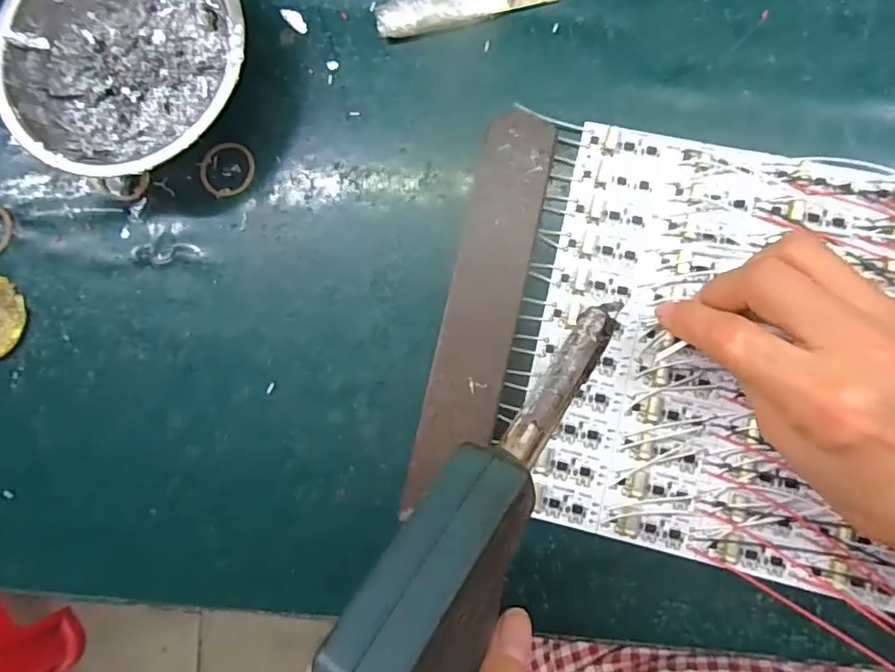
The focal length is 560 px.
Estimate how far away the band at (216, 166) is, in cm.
29.9
